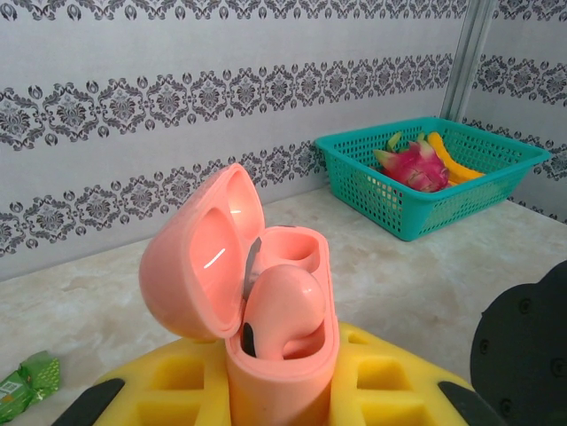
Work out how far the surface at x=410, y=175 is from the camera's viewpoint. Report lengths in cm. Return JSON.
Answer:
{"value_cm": 58.5}
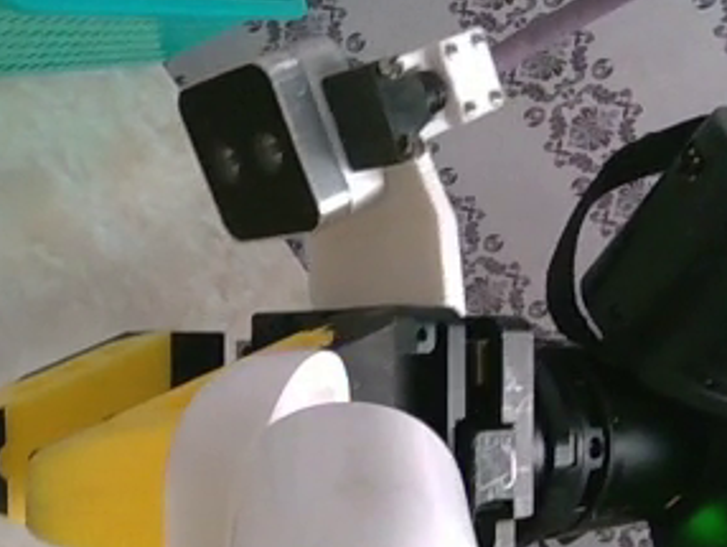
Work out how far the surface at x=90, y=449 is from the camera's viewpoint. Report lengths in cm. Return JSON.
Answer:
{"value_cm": 16.3}
